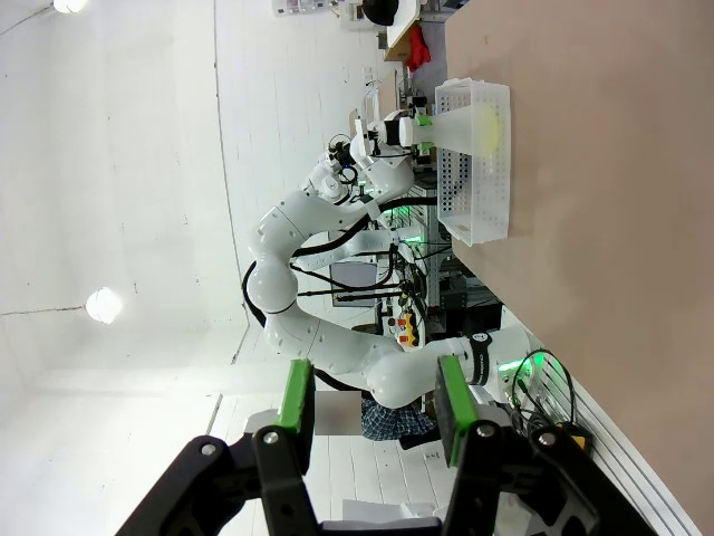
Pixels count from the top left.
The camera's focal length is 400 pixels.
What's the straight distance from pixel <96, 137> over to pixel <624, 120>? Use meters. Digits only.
5.20
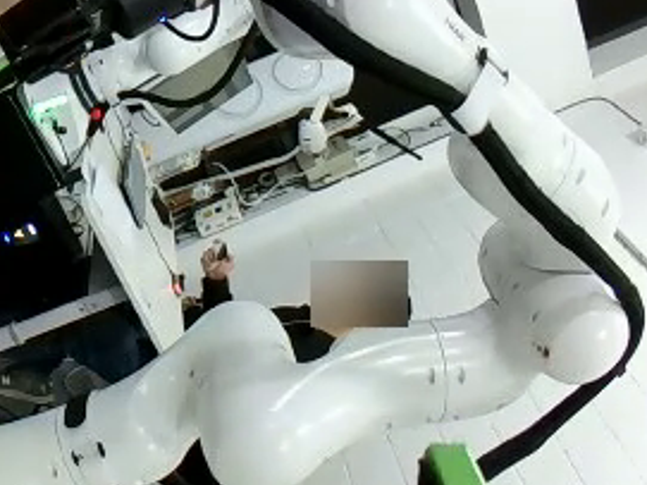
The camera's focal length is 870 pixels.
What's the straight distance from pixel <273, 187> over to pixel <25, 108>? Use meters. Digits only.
3.54
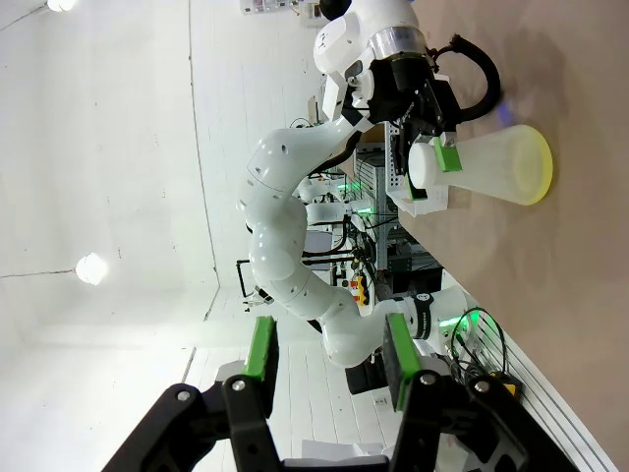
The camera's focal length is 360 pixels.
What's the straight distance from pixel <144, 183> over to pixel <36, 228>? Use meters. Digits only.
1.88
